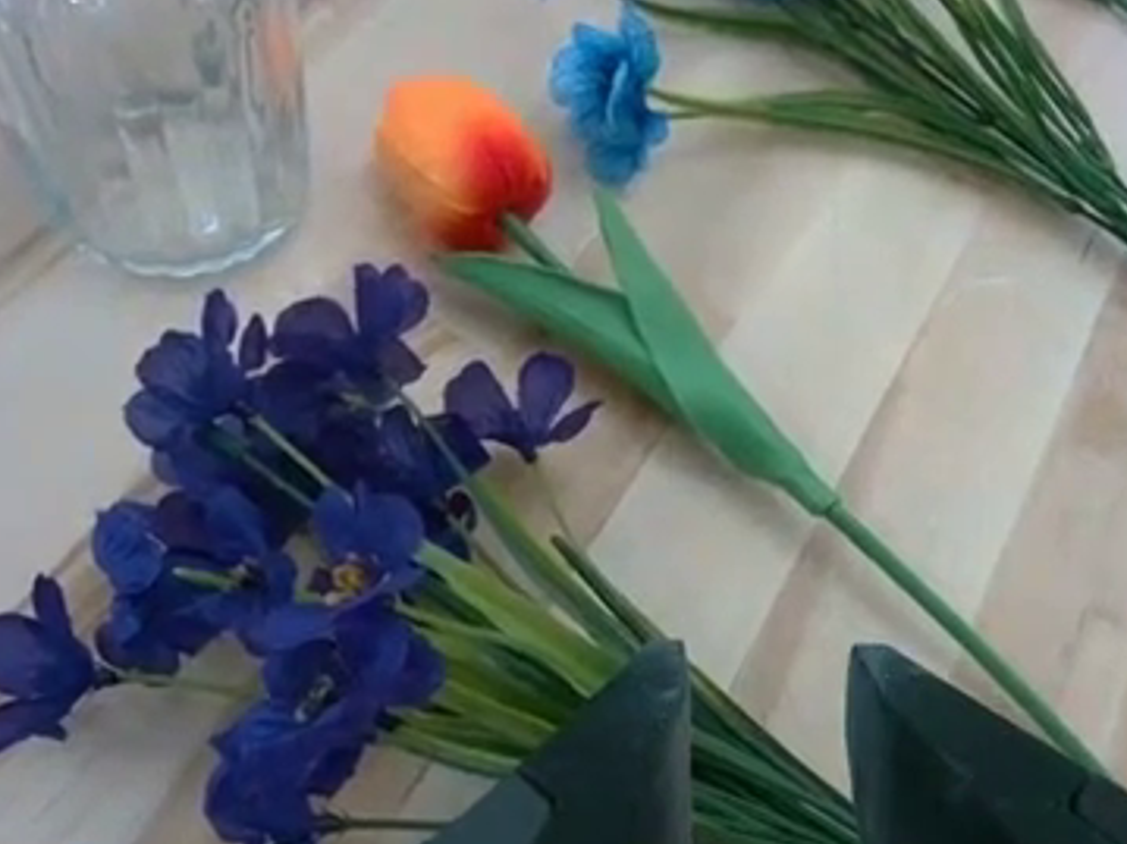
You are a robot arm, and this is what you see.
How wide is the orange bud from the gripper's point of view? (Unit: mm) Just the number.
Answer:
39
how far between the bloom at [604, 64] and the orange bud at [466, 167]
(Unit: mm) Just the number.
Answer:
56
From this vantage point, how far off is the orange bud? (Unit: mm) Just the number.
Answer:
234
